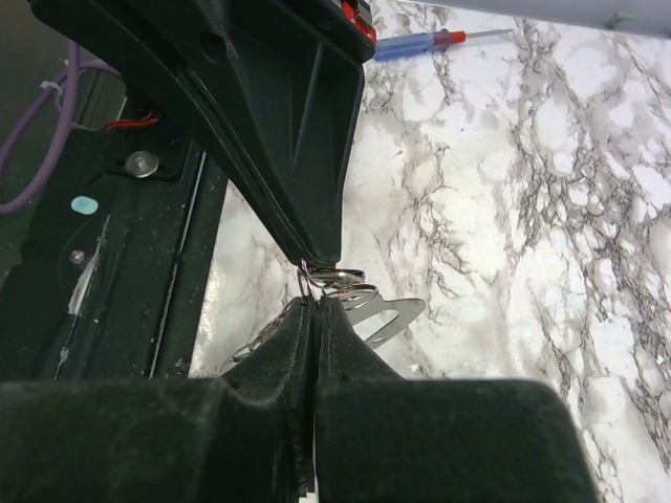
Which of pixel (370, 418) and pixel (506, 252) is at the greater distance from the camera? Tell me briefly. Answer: pixel (506, 252)
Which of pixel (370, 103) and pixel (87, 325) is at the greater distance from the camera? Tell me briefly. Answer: pixel (370, 103)
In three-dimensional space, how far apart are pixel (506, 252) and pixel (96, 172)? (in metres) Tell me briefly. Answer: 0.388 m or so.
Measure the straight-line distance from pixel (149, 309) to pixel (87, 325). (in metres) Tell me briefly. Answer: The distance is about 0.046 m.
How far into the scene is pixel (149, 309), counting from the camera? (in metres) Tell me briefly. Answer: It's about 0.330 m away.
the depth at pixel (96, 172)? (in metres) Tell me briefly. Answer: 0.374 m from the camera.
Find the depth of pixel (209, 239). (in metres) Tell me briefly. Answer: Approximately 0.365 m.
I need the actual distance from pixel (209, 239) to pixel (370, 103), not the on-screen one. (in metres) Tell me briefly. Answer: Best guess: 0.232 m.
